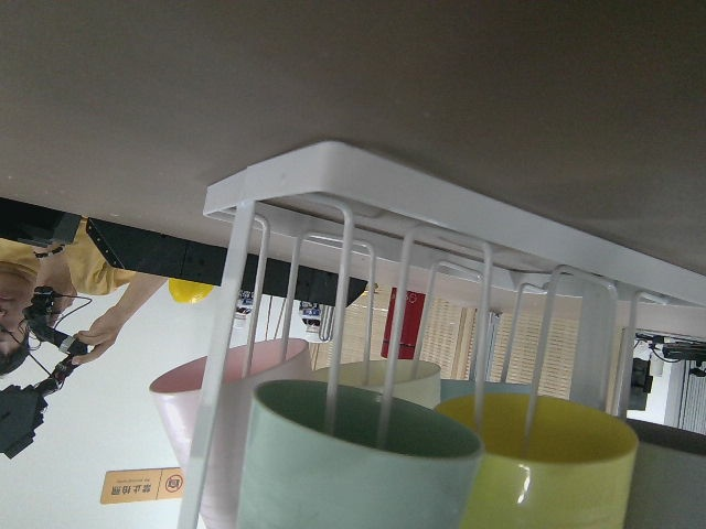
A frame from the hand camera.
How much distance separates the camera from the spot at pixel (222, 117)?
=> Estimated at 5.6 in.
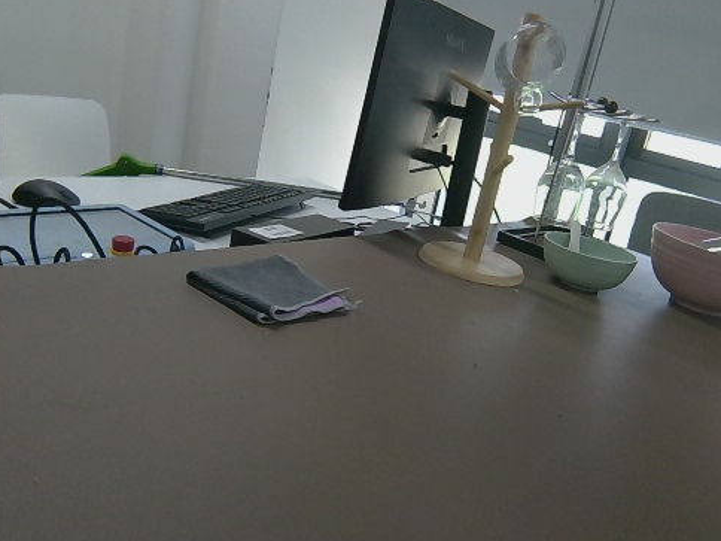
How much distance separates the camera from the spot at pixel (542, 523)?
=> Estimated at 16.8 in.
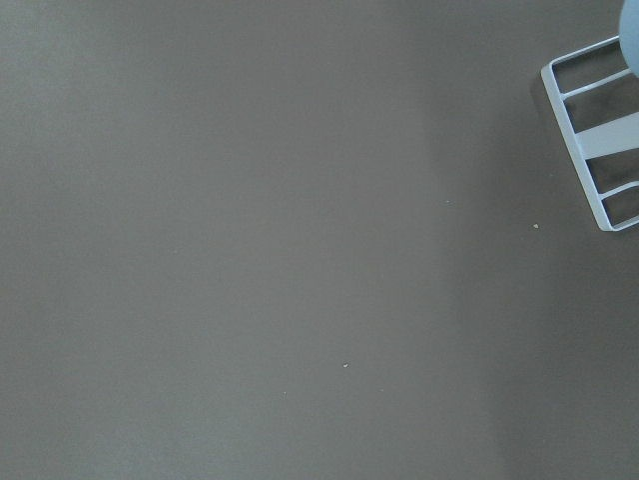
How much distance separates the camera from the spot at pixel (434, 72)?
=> Estimated at 13.7 in.
